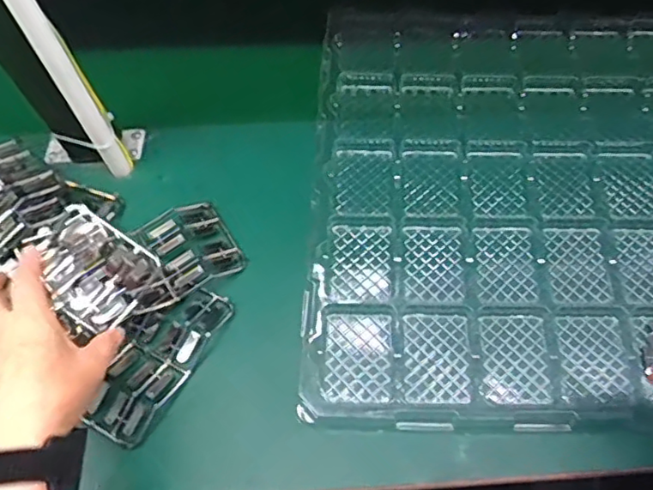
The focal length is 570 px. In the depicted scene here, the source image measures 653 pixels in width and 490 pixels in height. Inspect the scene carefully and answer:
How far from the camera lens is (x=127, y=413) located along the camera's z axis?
0.51m

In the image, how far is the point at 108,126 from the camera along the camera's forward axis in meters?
0.60

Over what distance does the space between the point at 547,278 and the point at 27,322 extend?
43.0 cm

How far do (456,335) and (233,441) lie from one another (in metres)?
0.21

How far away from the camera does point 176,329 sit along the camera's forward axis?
53.6 centimetres

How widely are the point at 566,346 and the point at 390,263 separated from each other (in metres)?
0.18

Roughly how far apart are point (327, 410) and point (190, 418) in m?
0.12

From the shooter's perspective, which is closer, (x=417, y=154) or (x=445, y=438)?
(x=445, y=438)

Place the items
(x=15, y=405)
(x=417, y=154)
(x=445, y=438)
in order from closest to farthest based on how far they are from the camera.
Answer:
(x=15, y=405) → (x=445, y=438) → (x=417, y=154)

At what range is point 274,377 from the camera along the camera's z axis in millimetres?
525

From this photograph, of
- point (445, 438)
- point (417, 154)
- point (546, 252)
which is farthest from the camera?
point (417, 154)

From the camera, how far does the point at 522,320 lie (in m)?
0.52

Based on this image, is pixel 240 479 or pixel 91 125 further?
pixel 91 125

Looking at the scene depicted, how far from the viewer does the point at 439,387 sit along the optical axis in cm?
49.7

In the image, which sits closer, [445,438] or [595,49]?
[445,438]

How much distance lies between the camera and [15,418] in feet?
1.23

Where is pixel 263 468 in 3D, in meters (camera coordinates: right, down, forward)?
(-0.051, 0.186, 0.482)

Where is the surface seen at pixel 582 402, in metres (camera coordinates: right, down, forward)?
(0.222, 0.136, 0.472)

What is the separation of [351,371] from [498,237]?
0.20m

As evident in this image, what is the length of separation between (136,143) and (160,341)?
24.0 centimetres

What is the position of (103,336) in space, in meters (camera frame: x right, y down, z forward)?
(-0.167, 0.070, 0.459)

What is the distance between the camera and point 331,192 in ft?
1.96

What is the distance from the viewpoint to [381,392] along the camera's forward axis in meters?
0.50
